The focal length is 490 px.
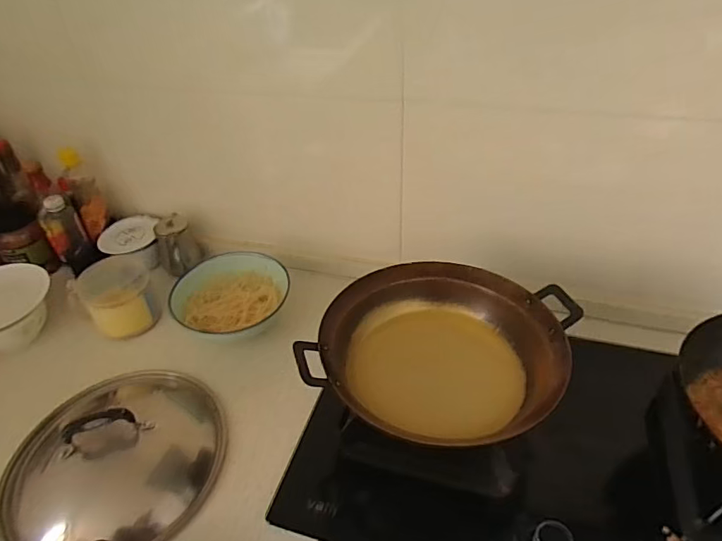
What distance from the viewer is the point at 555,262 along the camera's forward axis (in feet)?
2.832

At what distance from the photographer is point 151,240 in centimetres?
100.6

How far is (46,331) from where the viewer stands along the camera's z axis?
850 mm

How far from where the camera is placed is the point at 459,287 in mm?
715

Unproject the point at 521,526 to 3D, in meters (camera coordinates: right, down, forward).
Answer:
(0.190, 0.304, 0.579)

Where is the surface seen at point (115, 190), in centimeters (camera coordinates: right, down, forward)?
(-51.4, -16.8, 101.4)

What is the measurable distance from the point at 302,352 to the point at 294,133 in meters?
1.066

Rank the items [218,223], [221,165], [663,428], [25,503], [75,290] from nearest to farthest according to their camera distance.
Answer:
[25,503] < [663,428] < [75,290] < [218,223] < [221,165]

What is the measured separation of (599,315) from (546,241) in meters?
0.157

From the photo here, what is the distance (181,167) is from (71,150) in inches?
10.15

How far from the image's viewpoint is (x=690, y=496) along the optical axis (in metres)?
0.568

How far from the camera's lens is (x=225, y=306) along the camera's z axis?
849mm

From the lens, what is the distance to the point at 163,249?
956mm

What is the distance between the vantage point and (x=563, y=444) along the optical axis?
0.803 meters

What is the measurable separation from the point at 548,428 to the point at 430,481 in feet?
0.718

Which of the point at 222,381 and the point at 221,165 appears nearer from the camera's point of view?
the point at 222,381

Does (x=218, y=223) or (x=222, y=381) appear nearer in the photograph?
(x=222, y=381)

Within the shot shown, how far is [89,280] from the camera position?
2.742ft

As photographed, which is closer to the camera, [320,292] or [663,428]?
[663,428]

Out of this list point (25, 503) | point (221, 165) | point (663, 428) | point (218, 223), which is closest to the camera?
point (25, 503)

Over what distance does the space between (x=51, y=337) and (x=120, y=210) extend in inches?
12.18

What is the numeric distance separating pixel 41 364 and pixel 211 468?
389mm

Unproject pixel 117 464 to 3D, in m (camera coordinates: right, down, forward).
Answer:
(-0.341, 0.271, 0.676)
